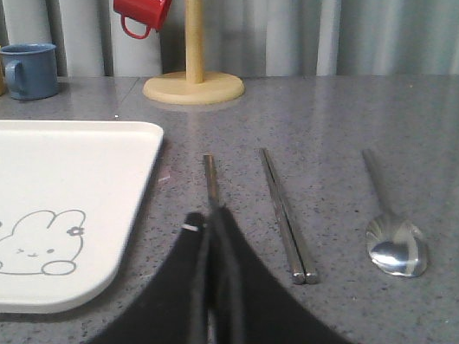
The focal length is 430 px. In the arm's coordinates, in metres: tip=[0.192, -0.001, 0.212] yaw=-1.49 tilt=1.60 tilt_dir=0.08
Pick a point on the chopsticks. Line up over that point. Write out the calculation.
Chopsticks: pixel (283, 215)
Going straight down, the gripper lands: below the picture
Error right in the picture ≈ 0.051 m
Error up in the picture ≈ 0.170 m
Picture right, in the arm's axes = (cos(yaw), sin(yaw)) = (cos(-1.49), sin(-1.49)) = (0.081, -0.997)
Picture up, in the arm's axes = (-sin(yaw), cos(yaw)) = (0.997, 0.081)
Move = error right · picture right + error up · picture up = 0.051 · (0.081, -0.997) + 0.170 · (0.997, 0.081) = (0.174, -0.037) m
Goal = tip + move = (0.192, -0.001) + (0.174, -0.037) = (0.366, -0.038) m
Length of the move = √(0.174² + (-0.037)²) = 0.178 m
Lined up to begin with (within 0.02 m)? 0.178 ≥ 0.02, so no
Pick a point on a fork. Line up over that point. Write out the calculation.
Fork: pixel (210, 175)
Going straight down, the gripper lands: below the picture
Error right in the picture ≈ -0.001 m
Error up in the picture ≈ 0.238 m
Picture right, in the arm's axes = (cos(yaw), sin(yaw)) = (cos(-1.49), sin(-1.49)) = (0.081, -0.997)
Picture up, in the arm's axes = (-sin(yaw), cos(yaw)) = (0.997, 0.081)
Move = error right · picture right + error up · picture up = -0.001 · (0.081, -0.997) + 0.238 · (0.997, 0.081) = (0.237, 0.020) m
Goal = tip + move = (0.192, -0.001) + (0.237, 0.020) = (0.429, 0.019) m
Length of the move = √(0.237² + 0.020²) = 0.238 m
Lined up to begin with (within 0.02 m)? 0.238 ≥ 0.02, so no
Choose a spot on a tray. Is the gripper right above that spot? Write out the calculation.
Tray: pixel (24, 189)
Going straight down, the gripper lands: below the picture
Error right in the picture ≈ -0.154 m
Error up in the picture ≈ 0.217 m
Picture right, in the arm's axes = (cos(yaw), sin(yaw)) = (cos(-1.49), sin(-1.49)) = (0.081, -0.997)
Picture up, in the arm's axes = (-sin(yaw), cos(yaw)) = (0.997, 0.081)
Move = error right · picture right + error up · picture up = -0.154 · (0.081, -0.997) + 0.217 · (0.997, 0.081) = (0.204, 0.171) m
Goal = tip + move = (0.192, -0.001) + (0.204, 0.171) = (0.396, 0.170) m
Length of the move = √(0.204² + 0.171²) = 0.266 m
Lined up (within 0.02 m)? 0.266 ≥ 0.02, so no
